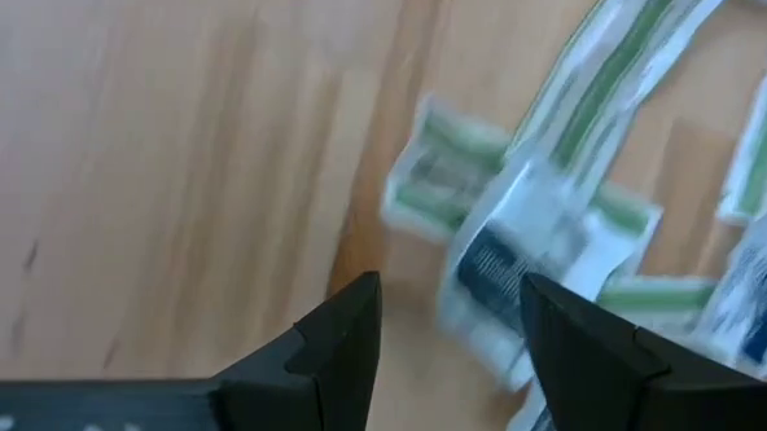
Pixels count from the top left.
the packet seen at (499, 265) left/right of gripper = right
